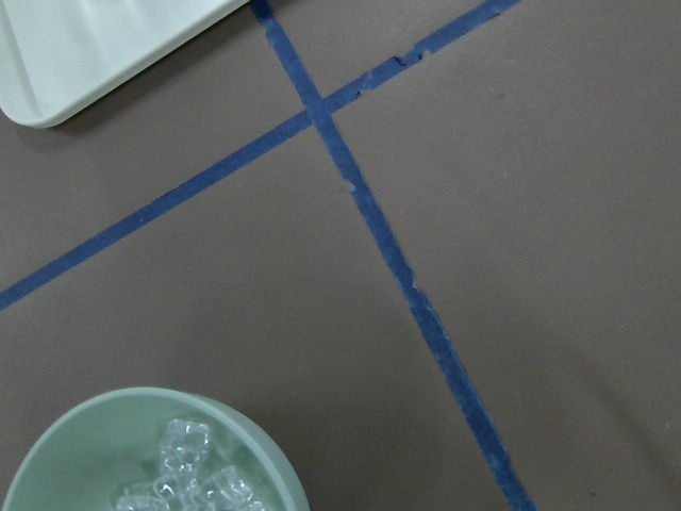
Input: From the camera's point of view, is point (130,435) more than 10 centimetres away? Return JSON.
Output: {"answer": true}
